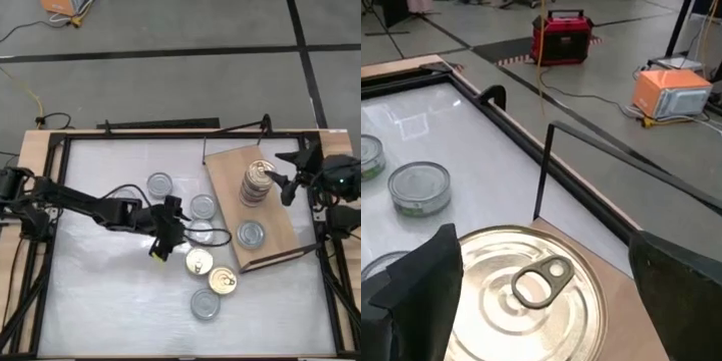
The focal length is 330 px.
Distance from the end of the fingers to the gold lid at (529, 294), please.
51 millimetres
